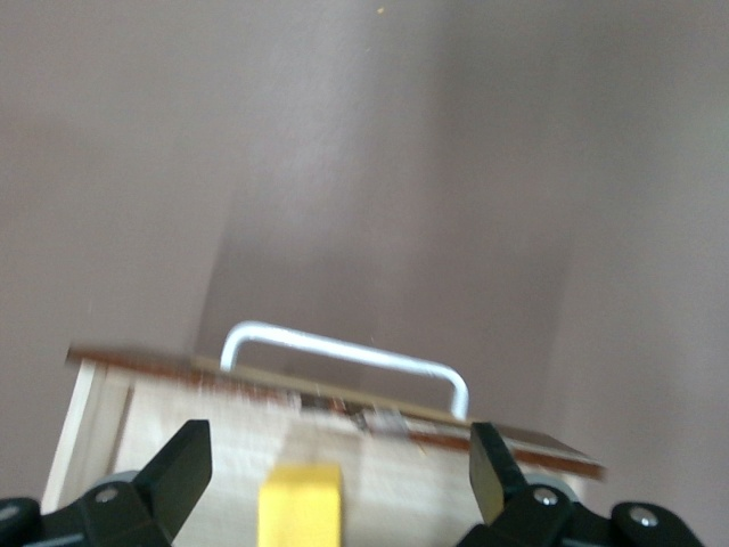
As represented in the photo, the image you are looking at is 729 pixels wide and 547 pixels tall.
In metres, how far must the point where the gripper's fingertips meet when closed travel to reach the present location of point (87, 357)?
0.196

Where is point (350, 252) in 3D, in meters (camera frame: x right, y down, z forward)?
(-0.018, -0.027, 0.460)

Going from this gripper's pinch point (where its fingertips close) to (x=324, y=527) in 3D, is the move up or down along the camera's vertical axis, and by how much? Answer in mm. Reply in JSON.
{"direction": "down", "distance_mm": 104}

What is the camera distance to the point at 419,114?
0.473 metres

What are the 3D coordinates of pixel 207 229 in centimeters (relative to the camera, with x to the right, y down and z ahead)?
(-16.6, -5.1, 45.7)

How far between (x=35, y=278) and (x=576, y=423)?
0.575 m

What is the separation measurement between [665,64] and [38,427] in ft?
2.508

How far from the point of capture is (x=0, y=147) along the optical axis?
0.456 metres

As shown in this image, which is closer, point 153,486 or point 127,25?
point 153,486

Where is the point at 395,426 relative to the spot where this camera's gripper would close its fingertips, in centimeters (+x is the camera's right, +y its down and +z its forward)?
(2.8, 3.1, 11.2)

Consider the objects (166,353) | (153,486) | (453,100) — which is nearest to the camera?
(153,486)

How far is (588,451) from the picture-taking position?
0.450m

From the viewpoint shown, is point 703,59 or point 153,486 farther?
point 703,59

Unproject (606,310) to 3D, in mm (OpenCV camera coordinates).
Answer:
(251, 34, 462)

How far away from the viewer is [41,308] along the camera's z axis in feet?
1.460

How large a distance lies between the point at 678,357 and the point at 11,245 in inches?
27.65

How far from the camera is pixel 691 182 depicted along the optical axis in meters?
0.474

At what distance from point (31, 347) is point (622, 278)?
0.614 m

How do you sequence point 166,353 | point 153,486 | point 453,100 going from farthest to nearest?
point 453,100 > point 166,353 > point 153,486

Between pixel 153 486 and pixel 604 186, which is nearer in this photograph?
pixel 153 486

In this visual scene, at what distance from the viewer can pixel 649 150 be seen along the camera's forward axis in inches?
18.72

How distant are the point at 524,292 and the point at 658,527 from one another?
1.265 feet

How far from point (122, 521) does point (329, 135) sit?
1.403 feet

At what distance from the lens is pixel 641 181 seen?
1.551 feet

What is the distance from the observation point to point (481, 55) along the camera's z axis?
47.9 centimetres

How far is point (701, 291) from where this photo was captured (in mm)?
466

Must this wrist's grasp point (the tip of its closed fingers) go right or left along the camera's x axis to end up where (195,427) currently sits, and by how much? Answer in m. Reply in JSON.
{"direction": "left", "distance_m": 0.045}
